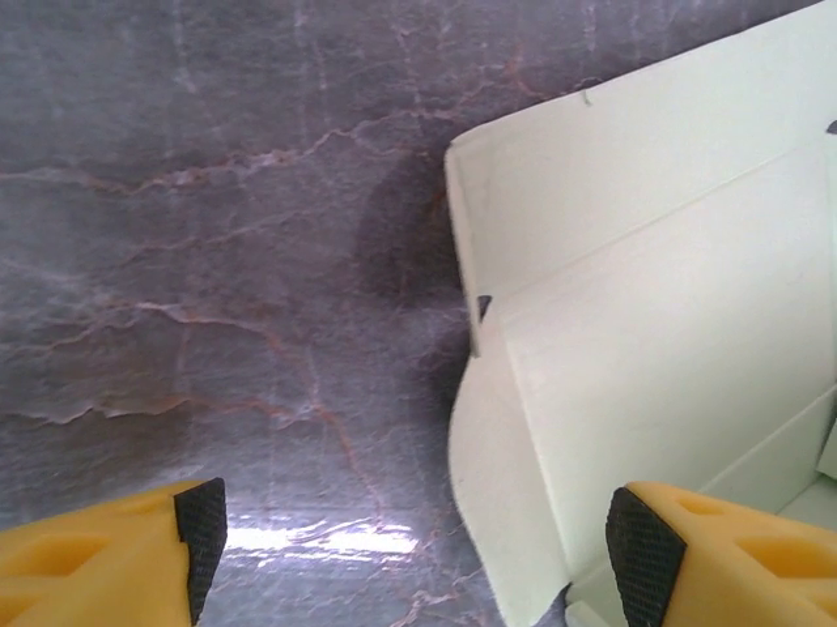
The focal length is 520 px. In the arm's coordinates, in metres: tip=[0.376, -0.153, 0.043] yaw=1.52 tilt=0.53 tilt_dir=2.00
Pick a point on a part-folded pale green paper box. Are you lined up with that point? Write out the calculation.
Part-folded pale green paper box: at (644, 216)
Going straight down, the gripper lands at: (358, 438)
Error right in the picture ≈ 0.088 m
Error up in the picture ≈ 0.049 m
Picture right, in the arm's axes = (cos(yaw), sin(yaw)) = (cos(1.52), sin(1.52)) = (0.051, 0.999)
Picture up, in the arm's axes = (-sin(yaw), cos(yaw)) = (-0.999, 0.051)
Move = error right * picture right + error up * picture up = 0.088 * (0.051, 0.999) + 0.049 * (-0.999, 0.051) = (-0.044, 0.090) m
Goal = tip + move = (0.376, -0.153) + (-0.044, 0.090) = (0.332, -0.063) m
Length of the move = sqrt((-0.044)^2 + 0.090^2) = 0.100 m
Lined up (within 0.02 m)? 0.100 >= 0.02, so no
